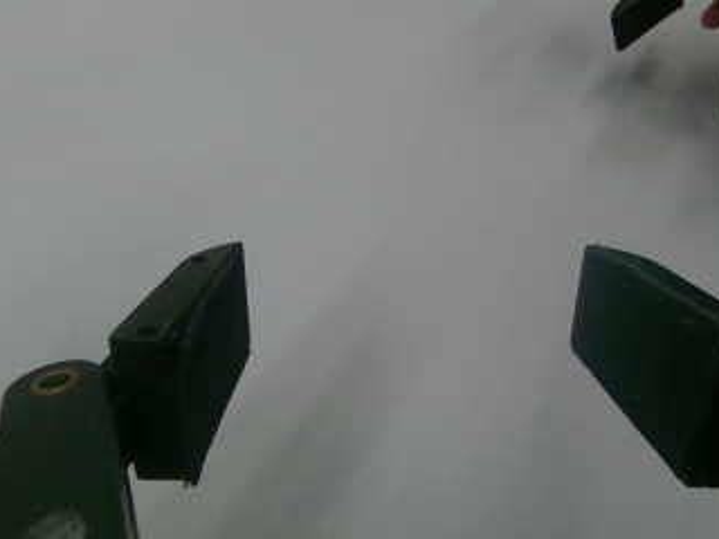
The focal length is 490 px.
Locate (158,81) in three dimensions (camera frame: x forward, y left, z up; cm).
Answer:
(23.3, 9.6, 9.0)

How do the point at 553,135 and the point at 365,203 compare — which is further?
the point at 553,135

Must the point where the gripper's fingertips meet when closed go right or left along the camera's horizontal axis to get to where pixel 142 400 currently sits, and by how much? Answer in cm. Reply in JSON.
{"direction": "left", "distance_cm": 4.1}

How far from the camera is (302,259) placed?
190mm

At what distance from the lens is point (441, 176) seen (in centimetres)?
22.6

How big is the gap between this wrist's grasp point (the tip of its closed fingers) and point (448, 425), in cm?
7.4

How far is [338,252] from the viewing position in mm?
194

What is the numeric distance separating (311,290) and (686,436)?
130mm

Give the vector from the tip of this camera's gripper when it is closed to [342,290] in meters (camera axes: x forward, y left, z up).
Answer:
(0.073, 0.017, -0.006)

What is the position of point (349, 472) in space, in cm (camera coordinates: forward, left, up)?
(15.0, 0.3, -6.3)

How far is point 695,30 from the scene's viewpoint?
13.26 inches

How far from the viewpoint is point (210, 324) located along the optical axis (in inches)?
3.14

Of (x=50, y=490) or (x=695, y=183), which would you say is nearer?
(x=50, y=490)

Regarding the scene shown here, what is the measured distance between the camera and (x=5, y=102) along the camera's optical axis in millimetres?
212

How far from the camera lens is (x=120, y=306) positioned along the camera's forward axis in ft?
0.554

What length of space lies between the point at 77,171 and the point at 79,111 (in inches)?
1.45

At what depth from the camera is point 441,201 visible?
21.8cm

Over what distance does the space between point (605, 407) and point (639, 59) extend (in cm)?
24.5

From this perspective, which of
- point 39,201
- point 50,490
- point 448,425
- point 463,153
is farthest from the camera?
point 463,153

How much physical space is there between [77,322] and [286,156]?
107 millimetres

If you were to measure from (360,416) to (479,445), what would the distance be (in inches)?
1.59

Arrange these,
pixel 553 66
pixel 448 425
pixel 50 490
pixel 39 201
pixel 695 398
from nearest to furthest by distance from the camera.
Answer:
pixel 50 490, pixel 695 398, pixel 448 425, pixel 39 201, pixel 553 66

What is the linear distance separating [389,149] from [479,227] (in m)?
0.057

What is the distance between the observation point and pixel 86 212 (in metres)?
0.187

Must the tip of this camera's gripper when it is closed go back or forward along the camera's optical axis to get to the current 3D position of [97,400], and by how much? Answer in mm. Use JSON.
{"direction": "back", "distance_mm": 50}

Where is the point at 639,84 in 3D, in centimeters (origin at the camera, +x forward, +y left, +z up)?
(29.4, -17.0, 11.3)

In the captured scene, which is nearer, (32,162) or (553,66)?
(32,162)
